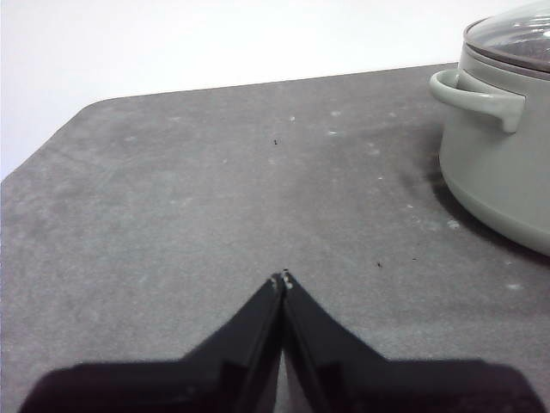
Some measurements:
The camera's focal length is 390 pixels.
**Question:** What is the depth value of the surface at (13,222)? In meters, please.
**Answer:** 0.407 m

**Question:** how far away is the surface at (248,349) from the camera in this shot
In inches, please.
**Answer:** 3.2 in

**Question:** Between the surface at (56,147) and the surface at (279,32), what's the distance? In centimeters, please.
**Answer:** 41.5 cm

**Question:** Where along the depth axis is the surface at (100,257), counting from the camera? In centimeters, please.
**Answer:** 34.4 cm

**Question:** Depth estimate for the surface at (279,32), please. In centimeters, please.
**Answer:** 69.9 cm

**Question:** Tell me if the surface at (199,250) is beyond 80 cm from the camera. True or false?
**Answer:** false

